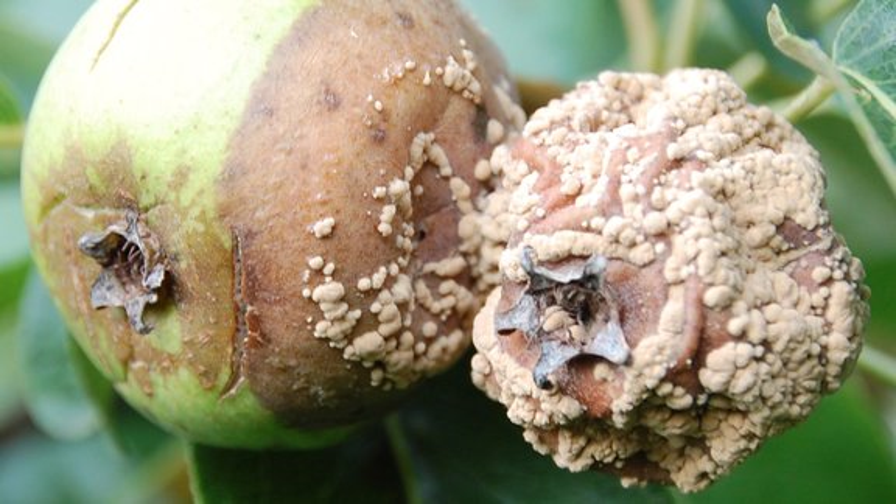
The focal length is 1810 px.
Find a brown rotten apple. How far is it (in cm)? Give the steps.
Location: (663, 279)
Edge pixels: (657, 77), (666, 481)
Size in the image = sqrt((666 - 657)**2 + (481 - 77)**2) = 404 px
Physical size ~ 4.3 cm
Distance from the camera = focal length * physical size / size in the image = 1810 * 4.3 / 404 = 19.3 cm
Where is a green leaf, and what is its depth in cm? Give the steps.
Location: (52, 369)
Edge pixels: (31, 273), (72, 437)
Size in the image = sqrt((72 - 31)**2 + (437 - 273)**2) = 169 px
Physical size ~ 2.7 cm
Distance from the camera = focal length * physical size / size in the image = 1810 * 2.7 / 169 = 28.9 cm
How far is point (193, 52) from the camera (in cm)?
20.0
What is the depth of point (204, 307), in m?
0.202
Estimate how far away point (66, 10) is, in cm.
34.5
